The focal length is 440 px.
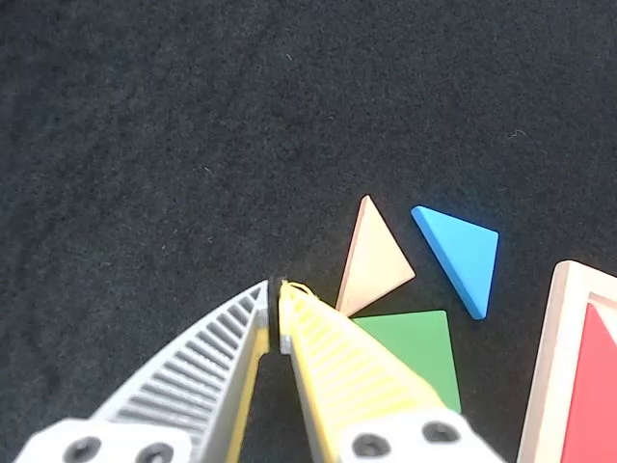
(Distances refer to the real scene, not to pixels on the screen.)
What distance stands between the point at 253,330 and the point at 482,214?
11.2 centimetres

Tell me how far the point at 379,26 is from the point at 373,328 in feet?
0.417

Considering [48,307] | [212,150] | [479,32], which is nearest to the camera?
[48,307]

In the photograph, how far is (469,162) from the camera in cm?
18.1

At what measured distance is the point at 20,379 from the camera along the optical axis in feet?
0.457

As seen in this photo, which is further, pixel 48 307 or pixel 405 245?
pixel 405 245

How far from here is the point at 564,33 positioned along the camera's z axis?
0.665 ft

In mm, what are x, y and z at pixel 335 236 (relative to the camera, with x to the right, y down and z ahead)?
(14, 4, 166)

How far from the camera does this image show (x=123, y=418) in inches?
3.10

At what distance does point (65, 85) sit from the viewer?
0.163m

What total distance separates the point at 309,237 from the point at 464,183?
6.8 centimetres

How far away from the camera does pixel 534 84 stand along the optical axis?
194mm

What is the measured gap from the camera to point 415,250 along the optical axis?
16.9 centimetres

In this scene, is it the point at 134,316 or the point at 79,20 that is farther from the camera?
the point at 79,20

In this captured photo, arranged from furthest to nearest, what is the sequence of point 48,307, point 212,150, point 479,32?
point 479,32, point 212,150, point 48,307

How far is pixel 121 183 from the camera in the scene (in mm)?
158

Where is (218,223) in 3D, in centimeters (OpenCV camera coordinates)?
(-2.9, -0.1, 16.0)

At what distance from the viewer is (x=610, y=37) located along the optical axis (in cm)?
20.7

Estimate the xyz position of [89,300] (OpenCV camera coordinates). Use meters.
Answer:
(-0.070, 0.025, 0.148)

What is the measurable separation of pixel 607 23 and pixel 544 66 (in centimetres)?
4.7

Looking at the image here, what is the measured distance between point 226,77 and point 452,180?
0.327ft

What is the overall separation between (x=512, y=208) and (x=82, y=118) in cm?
17.0
